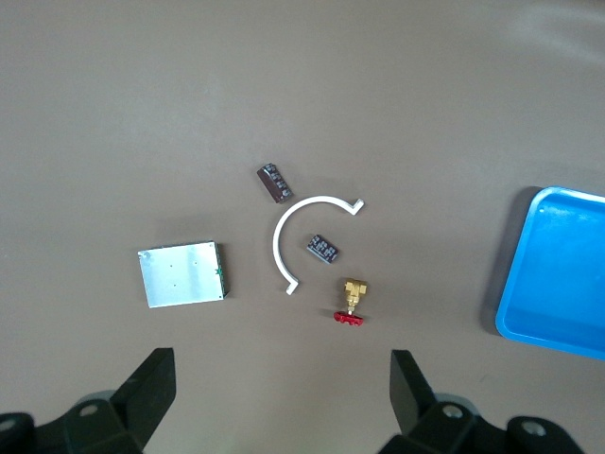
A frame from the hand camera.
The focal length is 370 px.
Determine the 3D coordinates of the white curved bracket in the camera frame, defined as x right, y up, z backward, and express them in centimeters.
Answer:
(2.9, 5.3, -60.7)
